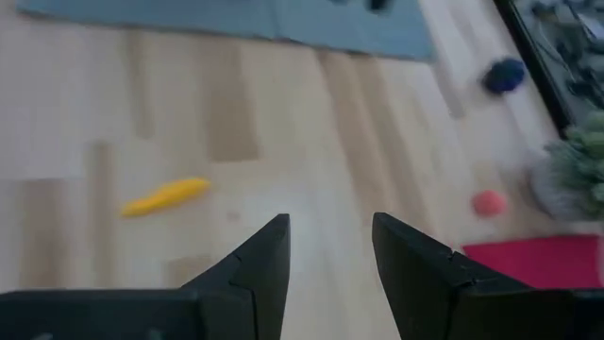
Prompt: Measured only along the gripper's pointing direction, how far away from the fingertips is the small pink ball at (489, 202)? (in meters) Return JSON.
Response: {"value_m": 0.214}

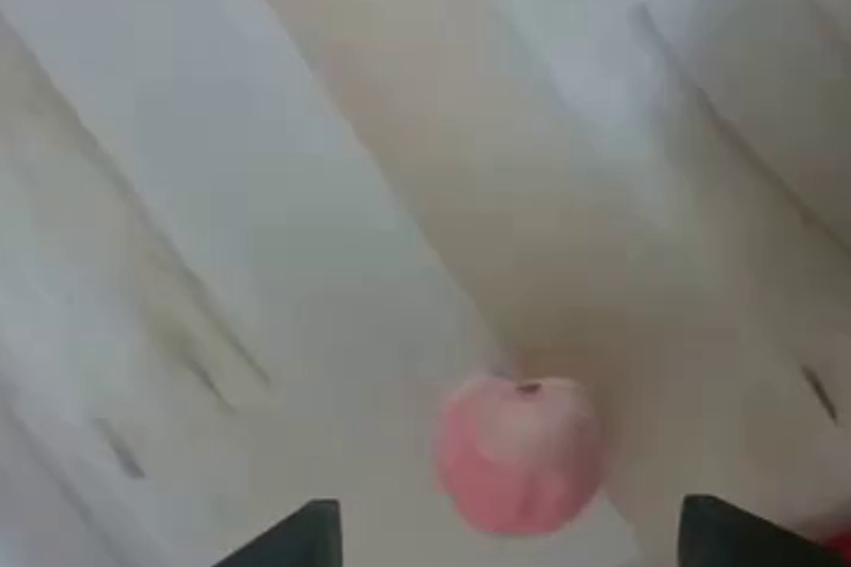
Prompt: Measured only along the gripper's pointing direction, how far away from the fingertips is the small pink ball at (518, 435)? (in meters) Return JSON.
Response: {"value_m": 0.022}

